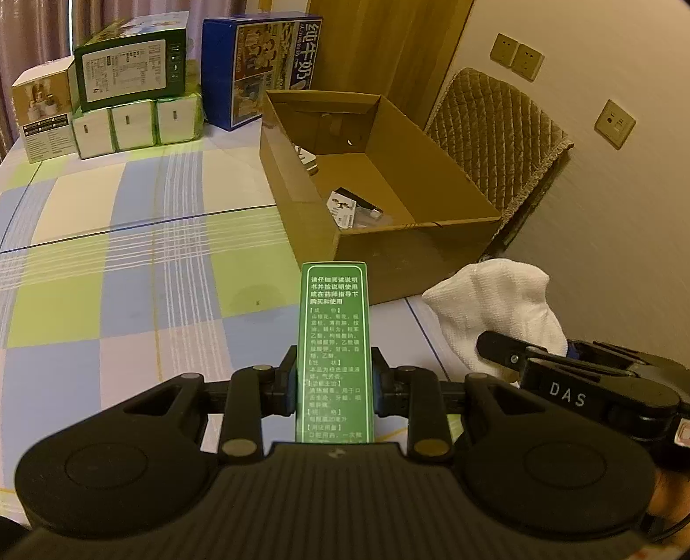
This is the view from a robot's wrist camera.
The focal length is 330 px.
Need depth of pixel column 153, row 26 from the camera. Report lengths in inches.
14.4 in.

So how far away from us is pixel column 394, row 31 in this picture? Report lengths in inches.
27.8 in.

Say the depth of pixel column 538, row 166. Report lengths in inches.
25.5 in.

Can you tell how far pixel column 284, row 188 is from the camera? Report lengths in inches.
15.9 in.

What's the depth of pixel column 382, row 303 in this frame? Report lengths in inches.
15.7 in.

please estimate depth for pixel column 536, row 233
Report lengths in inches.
30.5 in.

